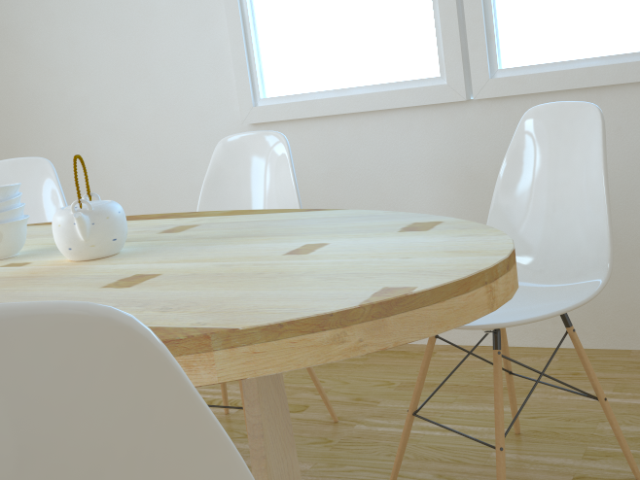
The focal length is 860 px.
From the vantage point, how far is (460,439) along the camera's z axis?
239cm

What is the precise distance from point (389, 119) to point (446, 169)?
28cm

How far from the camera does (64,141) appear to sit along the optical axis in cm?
390

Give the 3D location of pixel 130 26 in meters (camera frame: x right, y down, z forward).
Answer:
(-0.79, -0.89, 3.59)

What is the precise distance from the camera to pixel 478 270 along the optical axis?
122cm

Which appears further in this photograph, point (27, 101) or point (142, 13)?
point (27, 101)

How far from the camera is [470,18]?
2858 millimetres

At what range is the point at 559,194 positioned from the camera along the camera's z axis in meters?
2.09

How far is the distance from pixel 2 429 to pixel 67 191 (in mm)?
3508

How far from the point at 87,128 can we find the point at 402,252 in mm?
2715

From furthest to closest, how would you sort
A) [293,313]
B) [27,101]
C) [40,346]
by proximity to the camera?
[27,101] > [293,313] > [40,346]

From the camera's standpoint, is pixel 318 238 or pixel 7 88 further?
pixel 7 88

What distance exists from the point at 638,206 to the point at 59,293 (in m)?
1.99

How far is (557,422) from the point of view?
2414 mm

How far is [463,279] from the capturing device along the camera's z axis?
1.19m

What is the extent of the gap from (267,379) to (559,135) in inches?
39.8

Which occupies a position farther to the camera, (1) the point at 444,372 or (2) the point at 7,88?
(2) the point at 7,88

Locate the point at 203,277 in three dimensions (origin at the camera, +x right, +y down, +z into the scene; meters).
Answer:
(-0.19, 0.06, 1.43)

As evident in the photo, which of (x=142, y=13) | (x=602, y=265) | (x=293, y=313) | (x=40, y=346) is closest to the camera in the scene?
(x=40, y=346)

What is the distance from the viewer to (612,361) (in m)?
2.81

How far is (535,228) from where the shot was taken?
7.04 feet

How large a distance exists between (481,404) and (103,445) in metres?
2.14

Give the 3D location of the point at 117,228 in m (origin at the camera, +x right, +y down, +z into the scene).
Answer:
(-0.41, -0.02, 1.75)
